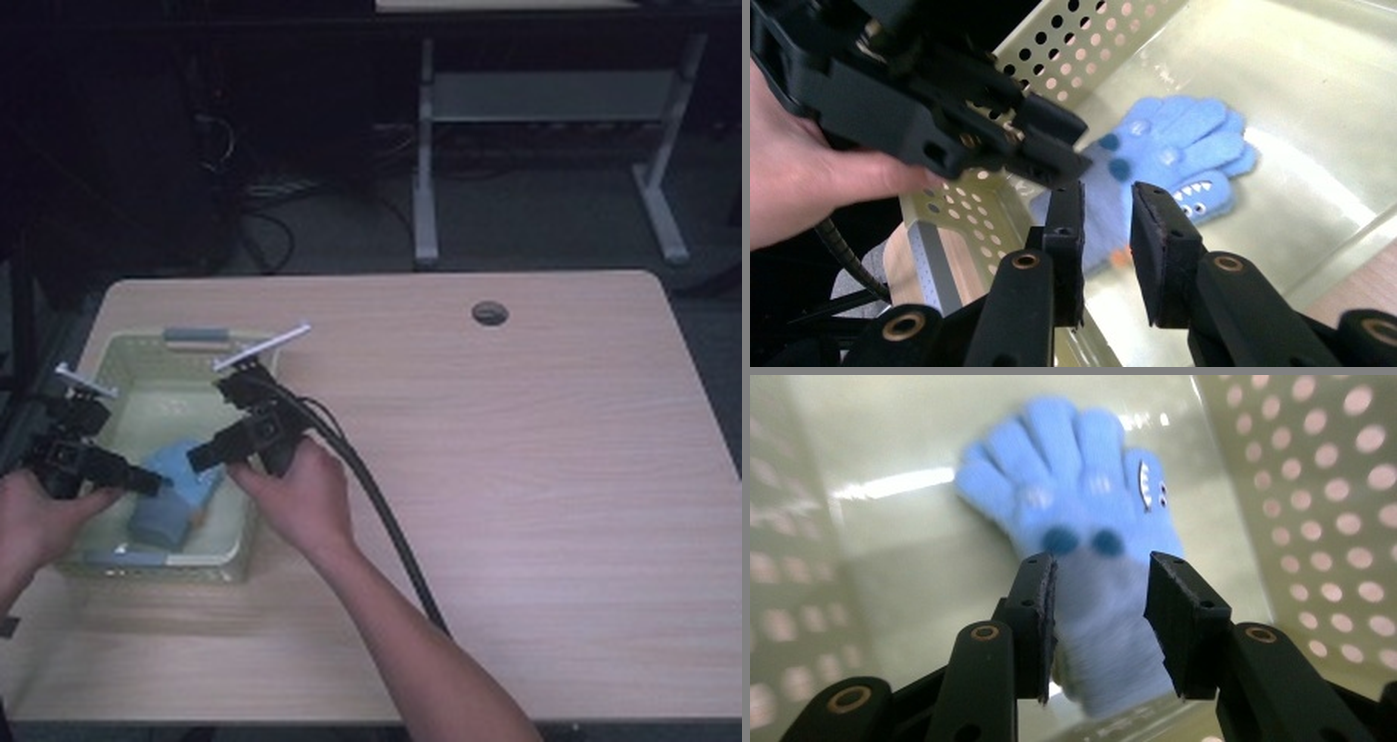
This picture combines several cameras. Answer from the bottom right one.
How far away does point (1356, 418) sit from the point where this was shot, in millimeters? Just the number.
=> 126
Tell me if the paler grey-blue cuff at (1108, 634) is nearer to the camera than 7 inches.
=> yes
